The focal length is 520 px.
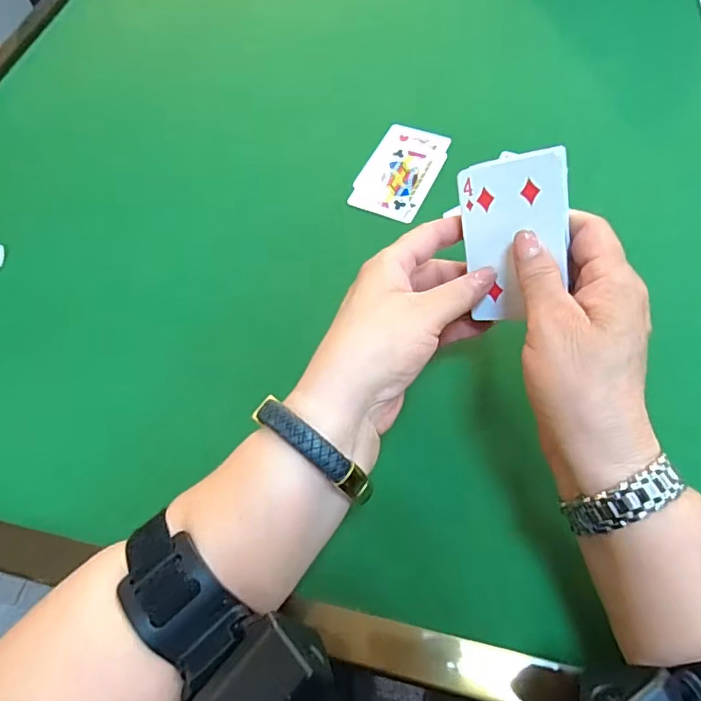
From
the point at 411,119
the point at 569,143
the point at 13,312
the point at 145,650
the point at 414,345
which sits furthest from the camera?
the point at 411,119

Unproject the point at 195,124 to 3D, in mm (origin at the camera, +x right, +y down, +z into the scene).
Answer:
(-168, -246, 566)

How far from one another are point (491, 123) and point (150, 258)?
377mm

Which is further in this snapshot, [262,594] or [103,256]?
[103,256]

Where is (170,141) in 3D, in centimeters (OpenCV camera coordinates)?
(-19.2, -22.3, 55.5)

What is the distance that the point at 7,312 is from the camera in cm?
43.0

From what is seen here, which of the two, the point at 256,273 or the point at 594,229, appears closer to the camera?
the point at 594,229

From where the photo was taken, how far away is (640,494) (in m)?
0.22

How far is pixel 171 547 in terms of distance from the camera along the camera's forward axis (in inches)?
8.79

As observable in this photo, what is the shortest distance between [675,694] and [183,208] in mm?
546

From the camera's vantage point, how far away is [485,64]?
0.54 m

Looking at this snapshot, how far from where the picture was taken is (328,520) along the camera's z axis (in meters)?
0.25

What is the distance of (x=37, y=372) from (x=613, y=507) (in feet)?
1.47

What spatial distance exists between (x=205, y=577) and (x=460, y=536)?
0.16 m

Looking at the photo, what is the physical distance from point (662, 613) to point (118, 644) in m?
0.22

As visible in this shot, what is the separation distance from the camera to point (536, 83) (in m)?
0.52

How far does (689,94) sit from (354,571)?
503 millimetres

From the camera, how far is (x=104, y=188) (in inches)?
20.28

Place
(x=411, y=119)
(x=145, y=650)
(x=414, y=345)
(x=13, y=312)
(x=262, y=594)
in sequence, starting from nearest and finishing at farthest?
(x=145, y=650)
(x=262, y=594)
(x=414, y=345)
(x=13, y=312)
(x=411, y=119)

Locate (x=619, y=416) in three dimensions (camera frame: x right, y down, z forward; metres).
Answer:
(0.116, 0.028, 0.223)

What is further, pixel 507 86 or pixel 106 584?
pixel 507 86

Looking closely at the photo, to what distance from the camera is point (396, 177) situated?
442 millimetres

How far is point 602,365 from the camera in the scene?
228 millimetres
